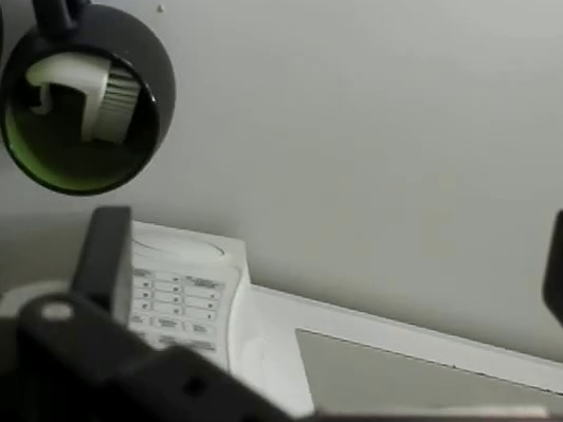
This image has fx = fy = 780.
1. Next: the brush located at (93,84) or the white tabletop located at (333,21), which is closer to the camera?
The brush
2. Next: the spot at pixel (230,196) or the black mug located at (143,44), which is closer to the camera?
The black mug located at (143,44)
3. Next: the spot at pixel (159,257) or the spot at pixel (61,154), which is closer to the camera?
The spot at pixel (61,154)
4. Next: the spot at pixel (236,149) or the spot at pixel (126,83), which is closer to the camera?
The spot at pixel (126,83)
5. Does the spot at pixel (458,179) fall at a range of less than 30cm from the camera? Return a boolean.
False
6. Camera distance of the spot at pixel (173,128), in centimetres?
53.7cm
